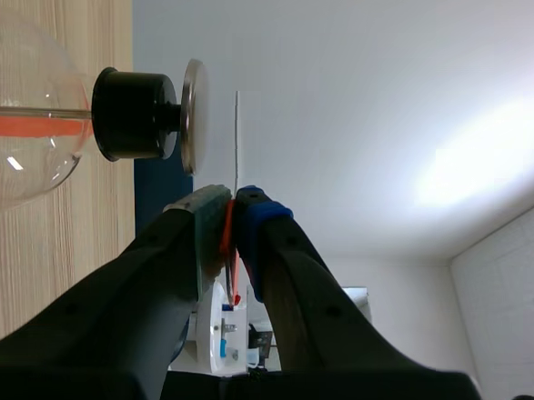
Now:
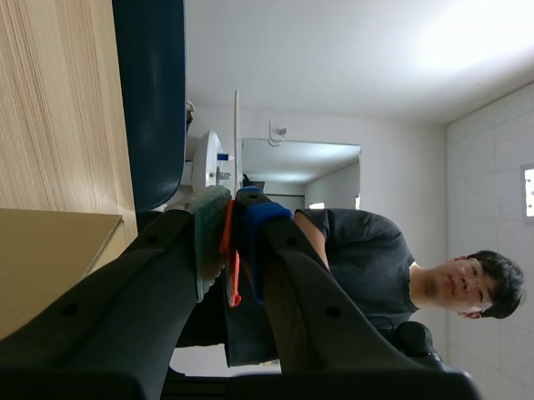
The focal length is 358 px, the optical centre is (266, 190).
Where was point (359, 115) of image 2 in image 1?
[361, 256]
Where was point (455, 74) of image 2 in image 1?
[444, 213]
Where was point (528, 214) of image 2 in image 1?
out of view
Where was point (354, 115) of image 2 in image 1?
[355, 256]
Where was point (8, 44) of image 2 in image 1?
[55, 232]
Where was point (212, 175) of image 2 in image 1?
[217, 327]
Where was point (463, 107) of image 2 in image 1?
[460, 243]
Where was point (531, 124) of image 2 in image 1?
[530, 255]
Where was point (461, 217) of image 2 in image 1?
[488, 361]
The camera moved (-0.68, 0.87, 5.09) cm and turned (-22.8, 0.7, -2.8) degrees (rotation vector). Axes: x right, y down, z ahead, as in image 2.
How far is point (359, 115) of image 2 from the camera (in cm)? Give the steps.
Same point in image 1: (361, 256)
Lens distortion: small
Without the rotation = (361, 256) rotated by (22.8, -0.7, 2.8) degrees = (357, 116)
Shift in x = 357 - 359 = -2 px, too small to triangulate
Estimated depth ~ 275.8 cm
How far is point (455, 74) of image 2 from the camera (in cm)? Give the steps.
Same point in image 1: (444, 213)
Lens distortion: small
Without the rotation = (444, 213) rotated by (22.8, -0.7, 2.8) degrees = (450, 76)
Shift in x = 450 - 455 = -5 px, too small to triangulate
Estimated depth ~ 201.0 cm
